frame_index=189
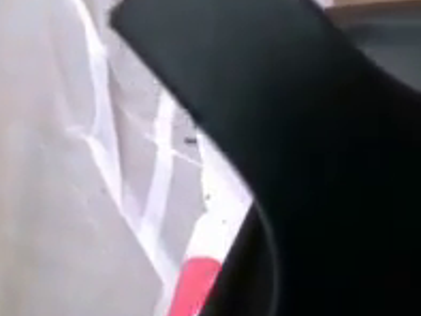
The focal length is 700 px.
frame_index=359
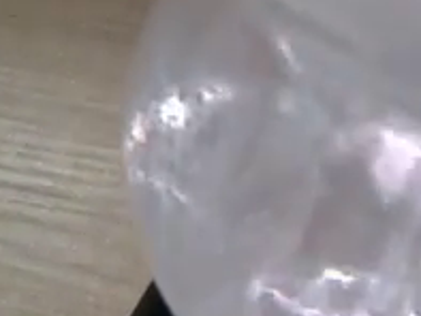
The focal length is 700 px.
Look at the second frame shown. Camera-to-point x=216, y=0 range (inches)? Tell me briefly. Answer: Somewhere near 9.7 inches.
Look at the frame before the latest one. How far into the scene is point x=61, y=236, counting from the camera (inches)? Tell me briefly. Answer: Around 13.6 inches.
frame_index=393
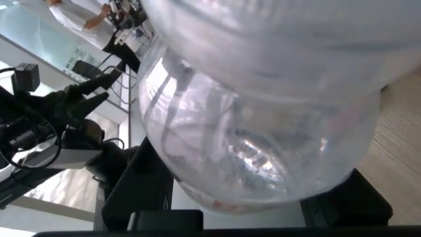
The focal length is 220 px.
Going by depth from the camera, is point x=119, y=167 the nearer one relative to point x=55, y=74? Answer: yep
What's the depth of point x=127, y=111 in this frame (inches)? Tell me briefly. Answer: 132.9 inches from the camera.
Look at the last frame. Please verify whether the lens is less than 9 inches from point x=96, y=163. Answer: nope
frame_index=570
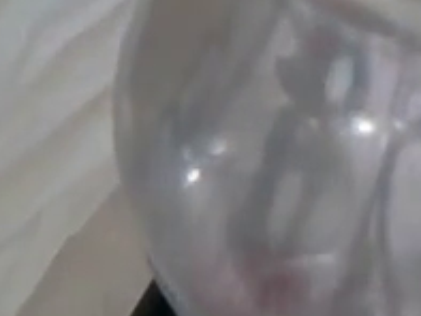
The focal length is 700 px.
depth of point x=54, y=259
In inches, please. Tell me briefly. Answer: 8.1 inches.
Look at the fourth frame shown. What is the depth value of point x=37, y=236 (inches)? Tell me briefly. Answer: 7.7 inches.
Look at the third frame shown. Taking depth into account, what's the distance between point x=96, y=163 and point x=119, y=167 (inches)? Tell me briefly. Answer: Close to 2.1 inches.
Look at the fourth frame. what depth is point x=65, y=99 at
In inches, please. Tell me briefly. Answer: Roughly 7.3 inches from the viewpoint.
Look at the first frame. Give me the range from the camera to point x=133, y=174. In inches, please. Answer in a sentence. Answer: It's 12.8 inches away.
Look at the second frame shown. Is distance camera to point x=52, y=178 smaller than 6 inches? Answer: nope
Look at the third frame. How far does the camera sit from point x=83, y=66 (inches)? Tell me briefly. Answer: Estimated at 127.1 inches.
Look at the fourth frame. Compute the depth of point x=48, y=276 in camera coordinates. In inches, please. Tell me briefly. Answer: Depth: 8.1 inches.
